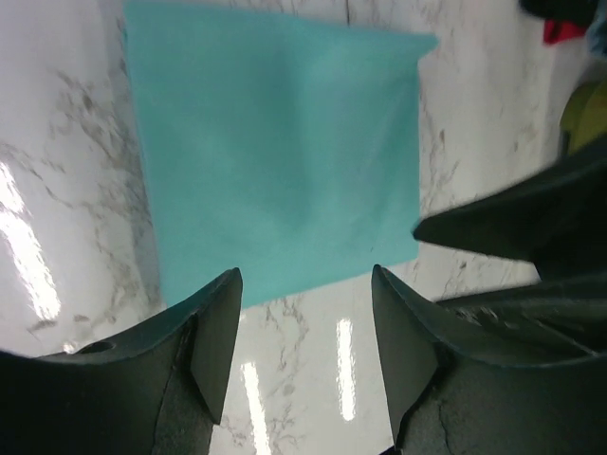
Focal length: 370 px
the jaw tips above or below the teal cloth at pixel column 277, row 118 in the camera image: Below.
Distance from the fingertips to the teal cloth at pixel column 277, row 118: 14 centimeters.
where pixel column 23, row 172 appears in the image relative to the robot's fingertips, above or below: Above.
